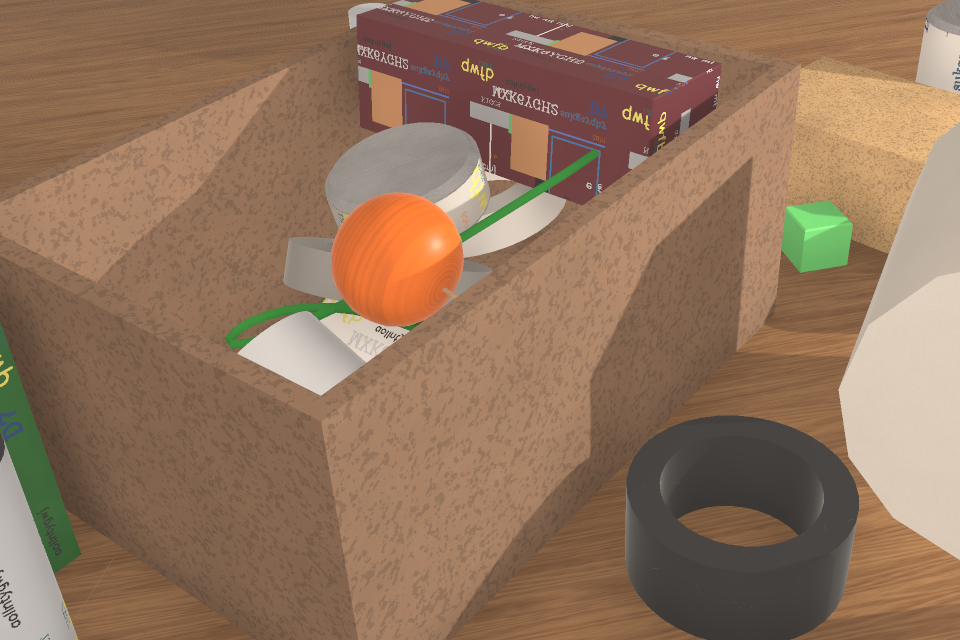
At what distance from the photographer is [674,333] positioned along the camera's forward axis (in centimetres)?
64.2

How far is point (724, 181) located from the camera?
2.066 ft

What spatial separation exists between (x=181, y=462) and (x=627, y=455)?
24.8 centimetres

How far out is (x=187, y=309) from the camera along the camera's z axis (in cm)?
69.4

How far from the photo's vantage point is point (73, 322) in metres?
0.517

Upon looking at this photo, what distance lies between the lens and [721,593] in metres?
0.525

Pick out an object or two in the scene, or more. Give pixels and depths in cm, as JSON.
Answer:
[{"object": "box", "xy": [529, 89], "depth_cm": 64.0}, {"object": "can", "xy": [413, 169], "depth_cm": 61.7}]

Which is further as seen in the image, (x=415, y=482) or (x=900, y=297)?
(x=415, y=482)

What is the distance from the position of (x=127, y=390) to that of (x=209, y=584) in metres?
0.110

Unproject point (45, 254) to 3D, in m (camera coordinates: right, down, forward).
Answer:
(-0.223, -0.034, 0.604)

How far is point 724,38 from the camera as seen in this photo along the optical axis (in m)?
1.137

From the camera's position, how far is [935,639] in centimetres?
53.8

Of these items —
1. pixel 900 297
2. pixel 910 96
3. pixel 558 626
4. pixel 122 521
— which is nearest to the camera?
pixel 900 297

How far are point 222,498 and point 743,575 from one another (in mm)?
229

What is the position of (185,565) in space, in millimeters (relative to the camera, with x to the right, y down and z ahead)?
(-143, 119, 571)

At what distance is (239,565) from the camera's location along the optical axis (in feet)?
1.739

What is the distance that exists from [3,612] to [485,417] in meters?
0.220

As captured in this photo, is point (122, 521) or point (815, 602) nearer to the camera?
point (815, 602)
